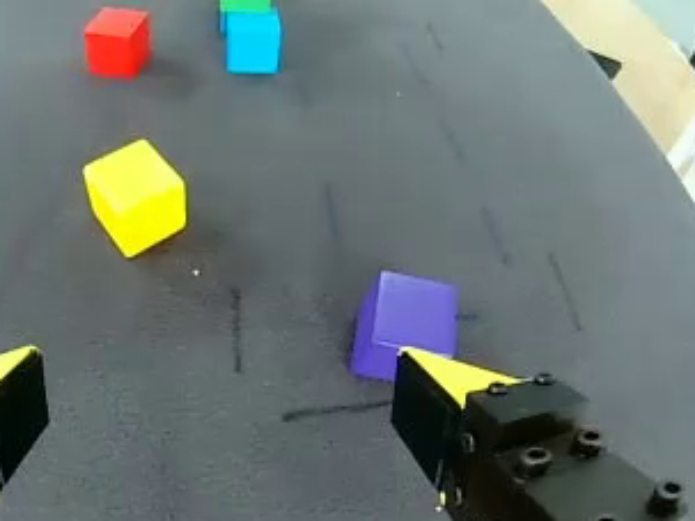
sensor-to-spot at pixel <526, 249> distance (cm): 23.4
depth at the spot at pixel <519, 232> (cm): 23.8
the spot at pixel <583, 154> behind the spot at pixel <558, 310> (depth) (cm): 7.4
